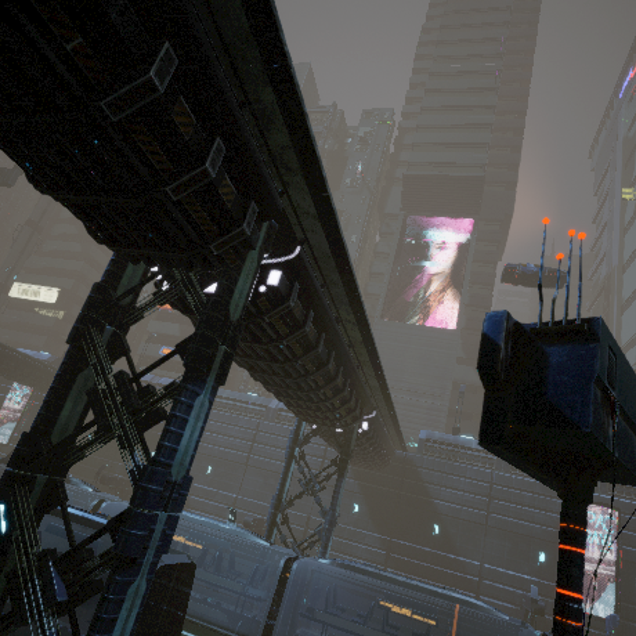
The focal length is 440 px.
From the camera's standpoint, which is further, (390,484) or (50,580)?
(390,484)

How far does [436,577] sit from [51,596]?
90.6 feet

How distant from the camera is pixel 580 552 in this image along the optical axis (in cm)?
469

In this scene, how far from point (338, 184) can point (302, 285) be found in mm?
58289

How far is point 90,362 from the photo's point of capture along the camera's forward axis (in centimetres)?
804

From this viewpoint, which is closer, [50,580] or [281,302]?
[50,580]

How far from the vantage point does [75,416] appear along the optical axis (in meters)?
8.36

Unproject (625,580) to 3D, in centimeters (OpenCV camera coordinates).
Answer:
(1875, 1598, 2557)

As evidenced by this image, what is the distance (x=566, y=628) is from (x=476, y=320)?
158ft

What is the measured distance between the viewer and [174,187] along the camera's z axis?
6.30 metres

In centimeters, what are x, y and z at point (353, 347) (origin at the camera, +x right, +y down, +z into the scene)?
(123, 107, 1539)

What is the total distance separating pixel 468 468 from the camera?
30296 mm

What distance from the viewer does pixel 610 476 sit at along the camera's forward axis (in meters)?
5.54

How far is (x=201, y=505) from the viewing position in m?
33.5

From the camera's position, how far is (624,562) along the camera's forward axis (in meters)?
26.0

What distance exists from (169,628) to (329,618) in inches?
227

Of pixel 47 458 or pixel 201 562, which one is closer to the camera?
pixel 47 458

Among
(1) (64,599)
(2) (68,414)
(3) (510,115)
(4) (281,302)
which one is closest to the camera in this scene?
(1) (64,599)

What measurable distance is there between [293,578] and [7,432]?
38631mm

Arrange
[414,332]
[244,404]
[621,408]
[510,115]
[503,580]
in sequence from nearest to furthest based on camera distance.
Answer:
[621,408] → [503,580] → [244,404] → [414,332] → [510,115]

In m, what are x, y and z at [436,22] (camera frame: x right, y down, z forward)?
(18.76, -46.44, 73.64)

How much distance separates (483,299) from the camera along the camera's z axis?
2001 inches

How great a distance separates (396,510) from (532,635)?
17899 mm
